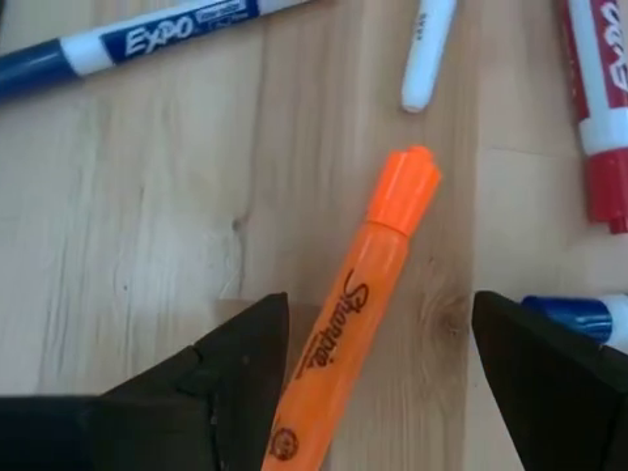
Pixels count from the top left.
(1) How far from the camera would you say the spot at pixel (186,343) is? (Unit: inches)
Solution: 5.2 inches
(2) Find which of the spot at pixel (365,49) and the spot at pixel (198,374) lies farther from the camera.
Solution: The spot at pixel (365,49)
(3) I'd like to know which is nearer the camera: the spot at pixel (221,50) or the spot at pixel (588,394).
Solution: The spot at pixel (588,394)
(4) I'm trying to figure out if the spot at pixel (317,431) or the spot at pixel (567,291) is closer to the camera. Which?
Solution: The spot at pixel (317,431)
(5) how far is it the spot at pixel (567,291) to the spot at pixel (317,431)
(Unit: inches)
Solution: 3.8 inches
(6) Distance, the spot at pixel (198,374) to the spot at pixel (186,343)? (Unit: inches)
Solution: 2.8 inches
